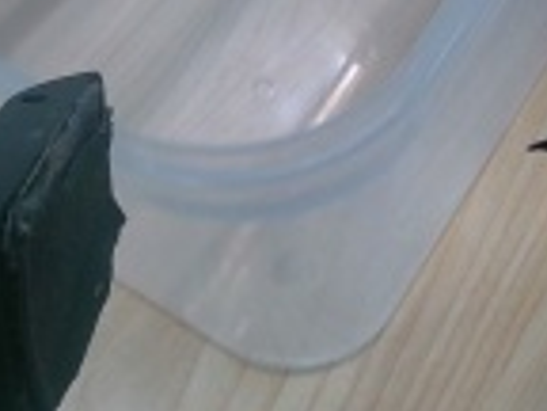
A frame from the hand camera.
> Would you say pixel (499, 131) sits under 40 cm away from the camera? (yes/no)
Yes
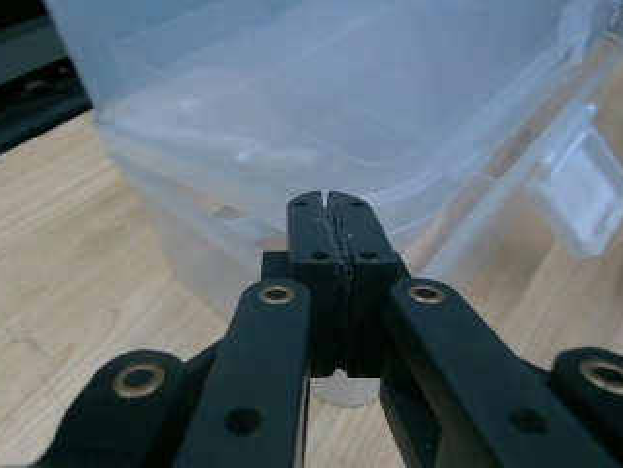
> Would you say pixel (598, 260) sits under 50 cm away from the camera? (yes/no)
Yes
